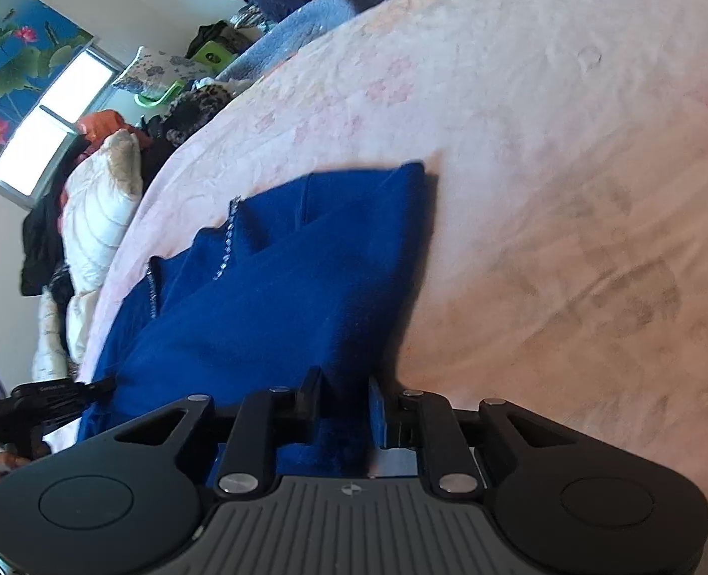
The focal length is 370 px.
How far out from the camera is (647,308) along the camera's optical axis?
3.79 inches

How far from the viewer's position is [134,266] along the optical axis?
46.0 centimetres

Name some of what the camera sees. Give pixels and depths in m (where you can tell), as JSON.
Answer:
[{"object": "blanket", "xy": [555, 201], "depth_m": 0.134}, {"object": "window", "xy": [54, 112]}]

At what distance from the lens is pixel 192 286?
0.977 ft

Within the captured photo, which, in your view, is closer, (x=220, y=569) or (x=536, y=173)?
(x=220, y=569)

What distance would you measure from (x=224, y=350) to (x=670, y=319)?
22.7cm

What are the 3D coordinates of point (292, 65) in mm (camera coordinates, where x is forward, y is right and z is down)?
(412, -79, -283)

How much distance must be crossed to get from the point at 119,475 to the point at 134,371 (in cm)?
31.5

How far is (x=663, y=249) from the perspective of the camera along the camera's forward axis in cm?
9.8

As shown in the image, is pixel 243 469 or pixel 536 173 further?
pixel 536 173

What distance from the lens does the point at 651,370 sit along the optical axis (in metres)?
0.09

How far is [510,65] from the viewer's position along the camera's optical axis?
7.02 inches

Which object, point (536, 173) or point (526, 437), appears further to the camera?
point (536, 173)

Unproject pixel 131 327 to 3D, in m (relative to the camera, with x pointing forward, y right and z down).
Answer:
(0.388, -0.266, 0.048)

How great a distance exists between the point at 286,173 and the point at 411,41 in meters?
0.15

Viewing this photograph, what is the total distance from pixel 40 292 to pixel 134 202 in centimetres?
69.6

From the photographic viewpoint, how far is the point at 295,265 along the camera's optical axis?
21.3 centimetres

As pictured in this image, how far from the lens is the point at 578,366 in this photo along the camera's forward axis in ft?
0.35
